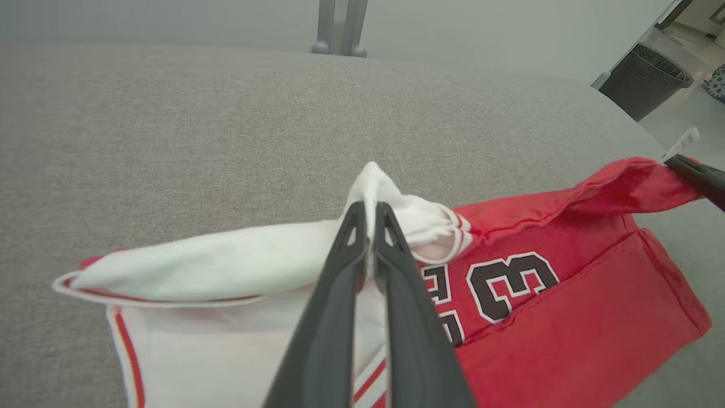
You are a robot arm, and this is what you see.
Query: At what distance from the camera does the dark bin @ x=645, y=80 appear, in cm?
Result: 91.6 centimeters
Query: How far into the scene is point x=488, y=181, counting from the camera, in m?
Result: 0.258 meters
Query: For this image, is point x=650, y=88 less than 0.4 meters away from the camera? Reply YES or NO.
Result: NO
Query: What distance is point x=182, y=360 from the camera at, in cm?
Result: 13.5 centimeters
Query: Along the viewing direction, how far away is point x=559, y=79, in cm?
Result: 49.3 centimeters
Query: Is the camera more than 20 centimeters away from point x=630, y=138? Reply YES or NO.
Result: YES
